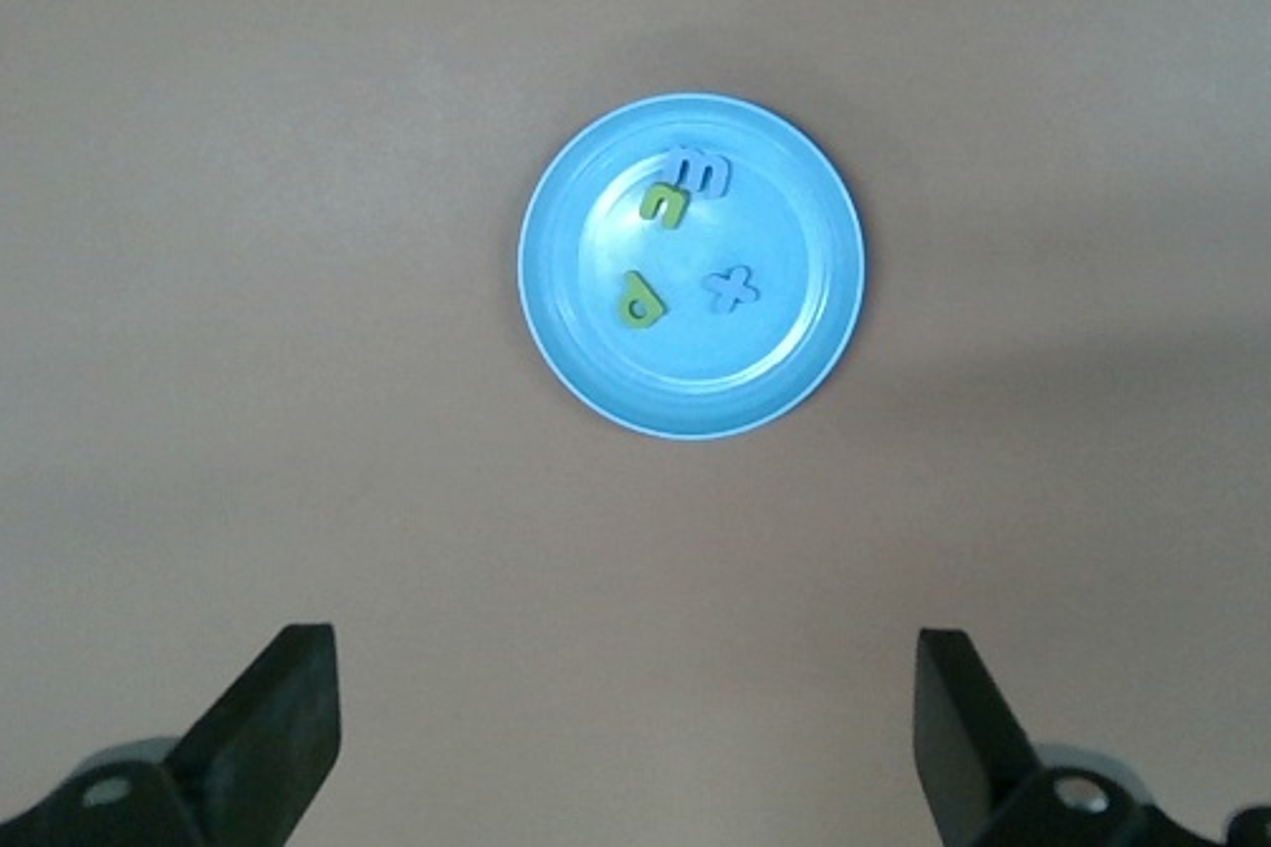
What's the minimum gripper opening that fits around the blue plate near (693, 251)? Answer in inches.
7.8 in wide.

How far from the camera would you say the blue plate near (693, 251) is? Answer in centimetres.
It's roughly 58.3 cm from the lens.

